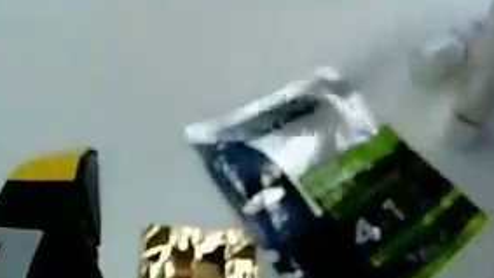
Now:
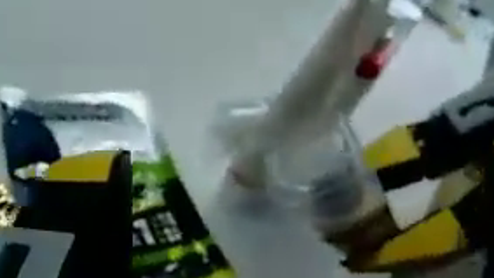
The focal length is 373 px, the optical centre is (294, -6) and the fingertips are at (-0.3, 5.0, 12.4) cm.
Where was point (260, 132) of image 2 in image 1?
[466, 61]
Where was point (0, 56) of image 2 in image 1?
[160, 99]
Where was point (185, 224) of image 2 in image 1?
[428, 186]
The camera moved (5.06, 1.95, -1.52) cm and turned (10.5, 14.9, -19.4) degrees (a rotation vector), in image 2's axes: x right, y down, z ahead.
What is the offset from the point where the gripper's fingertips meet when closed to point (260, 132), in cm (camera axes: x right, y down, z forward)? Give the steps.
In image 1: (466, 61)
Lens distortion: too large to triangulate
Depth by eye ≈ 19.9 cm
Right of the camera ≈ -1.9 cm
Down from the camera ≈ 7.7 cm
From the fingertips = (right, down, depth) − fingertips = (-1.9, 7.7, 19.9) − (-0.3, 5.0, 12.4) = (-1.6, 2.7, 7.5) cm
Between the fingers? no
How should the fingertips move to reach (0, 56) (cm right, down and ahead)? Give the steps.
In image 1: (160, 99)
Lens distortion: too large to triangulate
Depth by eye ≈ 20.9 cm
Right of the camera ≈ -21.8 cm
Down from the camera ≈ 4.6 cm
From the fingertips = (right, down, depth) − fingertips = (-21.8, 4.6, 20.9) − (-0.3, 5.0, 12.4) = (-21.5, -0.4, 8.5) cm
Between the fingers? no
